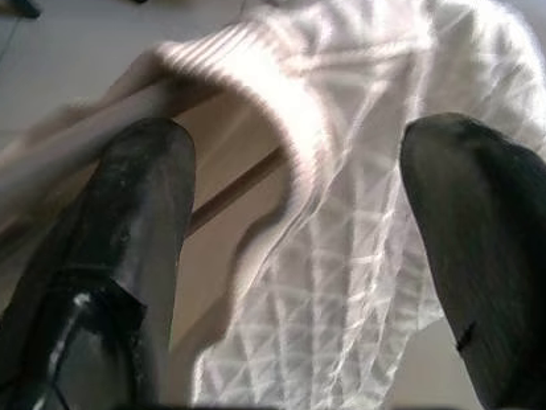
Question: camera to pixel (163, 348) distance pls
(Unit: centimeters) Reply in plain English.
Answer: The depth is 7.1 cm.

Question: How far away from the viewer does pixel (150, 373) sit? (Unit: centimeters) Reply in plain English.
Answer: I'd estimate 6.5 cm.

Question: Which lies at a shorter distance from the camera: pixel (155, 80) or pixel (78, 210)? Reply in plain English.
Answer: pixel (78, 210)

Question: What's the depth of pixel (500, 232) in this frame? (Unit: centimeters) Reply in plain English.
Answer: That's 7.2 cm.

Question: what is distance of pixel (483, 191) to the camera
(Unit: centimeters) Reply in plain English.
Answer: Depth: 7.6 cm.

